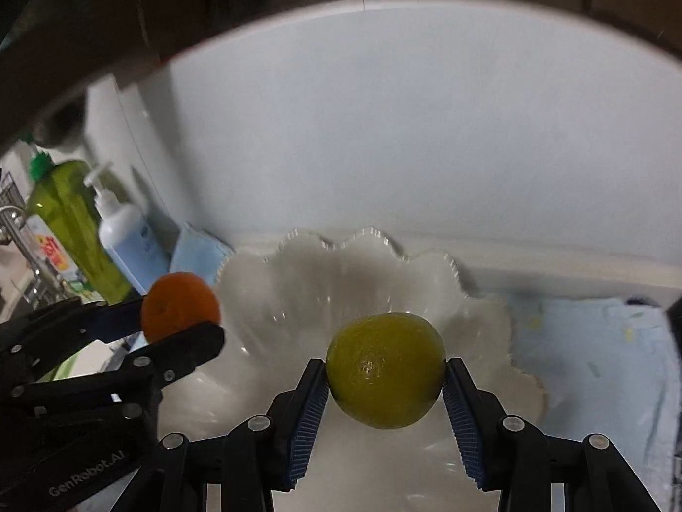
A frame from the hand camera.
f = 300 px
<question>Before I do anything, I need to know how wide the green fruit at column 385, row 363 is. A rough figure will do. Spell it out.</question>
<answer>Four centimetres.</answer>
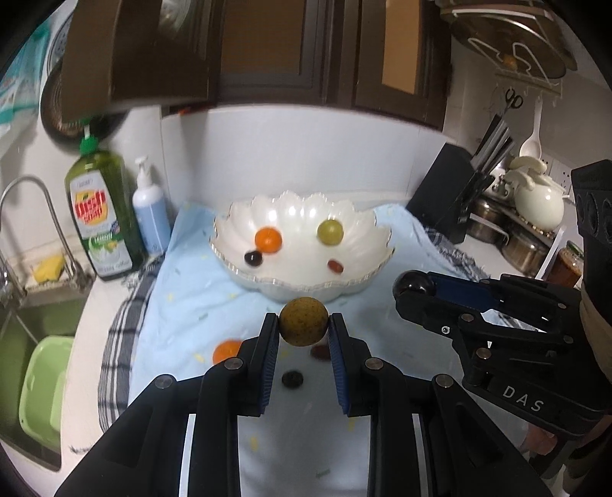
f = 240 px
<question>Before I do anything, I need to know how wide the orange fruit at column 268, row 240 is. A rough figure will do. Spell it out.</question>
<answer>Five centimetres.</answer>
